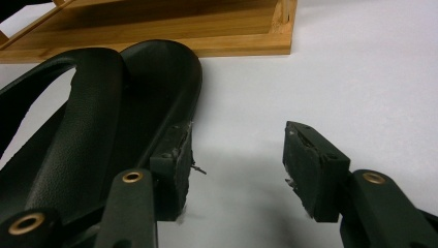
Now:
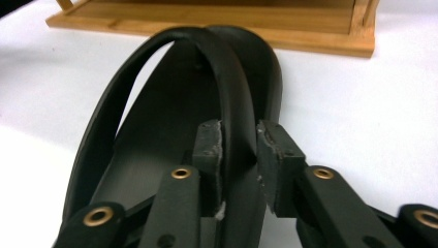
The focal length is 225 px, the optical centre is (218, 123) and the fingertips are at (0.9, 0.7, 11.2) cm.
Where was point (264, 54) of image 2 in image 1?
[184, 64]
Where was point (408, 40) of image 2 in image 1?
[326, 31]
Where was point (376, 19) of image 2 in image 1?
[297, 14]
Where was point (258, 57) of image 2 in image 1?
[176, 68]
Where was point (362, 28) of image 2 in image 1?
[280, 25]
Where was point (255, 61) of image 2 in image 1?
[172, 73]
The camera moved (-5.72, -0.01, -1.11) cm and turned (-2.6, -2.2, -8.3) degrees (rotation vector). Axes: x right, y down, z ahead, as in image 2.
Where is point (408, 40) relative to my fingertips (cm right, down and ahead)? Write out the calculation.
Same point in image 1: (326, 31)
Lens distortion: small
Without the rotation = (326, 31) rotated by (2.6, 2.2, 8.3) degrees = (352, 35)
Shift in x = 352 − 408 = -56 px
Pixels from centre = 352 − 218 = 134 px
Depth = (focal length × move right − pixels from centre × move ahead) / shift = (225 × (-5.72) − 134 × (-1.11)) / (-56) = (-1287 − (-148.74)) / (-56) = -1138.26 / (-56) = 20.3 cm
Right of the camera ≈ 17.3 cm
Down from the camera ≈ -7.6 cm
Offset = (right, down, depth) − fingertips = (17.3, -7.6, 20.3) − (0.9, 0.7, 11.2) = (16.4, -8.3, 9.1) cm
Between the fingers? no
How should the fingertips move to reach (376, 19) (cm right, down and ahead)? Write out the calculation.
Same point in image 1: (297, 14)
Lens distortion: small
Without the rotation = (297, 14) rotated by (2.6, 2.2, 8.3) degrees = (325, 13)
Shift in x = 325 − 376 = -51 px
Pixels from centre = 325 − 218 = 107 px
Depth = (focal length × move right − pixels from centre × move ahead) / shift = (225 × (-5.72) − 107 × (-1.11)) / (-51) = (-1287 − (-118.77)) / (-51) = -1168.23 / (-51) = 22.9 cm
Right of the camera ≈ 16.2 cm
Down from the camera ≈ -10.8 cm
Offset = (right, down, depth) − fingertips = (16.2, -10.8, 22.9) − (0.9, 0.7, 11.2) = (15.3, -11.5, 11.7) cm
Between the fingers? no
